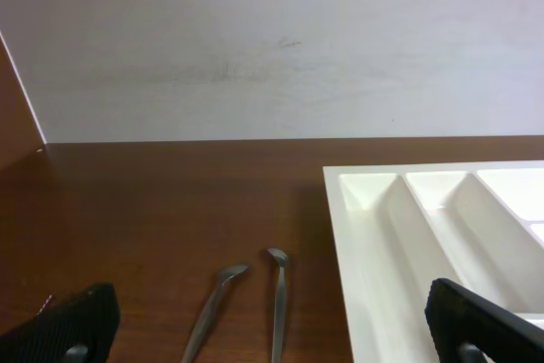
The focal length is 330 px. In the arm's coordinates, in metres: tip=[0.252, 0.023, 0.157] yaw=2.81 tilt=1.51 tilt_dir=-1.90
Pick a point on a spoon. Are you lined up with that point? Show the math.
Spoon: at (235, 270)
Spot straight below the gripper: below the image
Gap right in the image ≈ -0.050 m
Gap up in the image ≈ 0.182 m
Image right, in the arm's axes = (cos(yaw), sin(yaw)) = (cos(2.81), sin(2.81)) = (-0.946, 0.326)
Image up, in the arm's axes = (-sin(yaw), cos(yaw)) = (-0.326, -0.946)
Move = gap right × image right + gap up × image up = -0.050 × (-0.946, 0.326) + 0.182 × (-0.326, -0.946) = (-0.012, -0.188) m
Goal = tip + move = (0.252, 0.023) + (-0.012, -0.188) = (0.240, -0.165) m
Length of the move = √((-0.012)² + (-0.188)²) = 0.188 m
Lined up (within 0.02 m)? 0.188 ≥ 0.02, so no
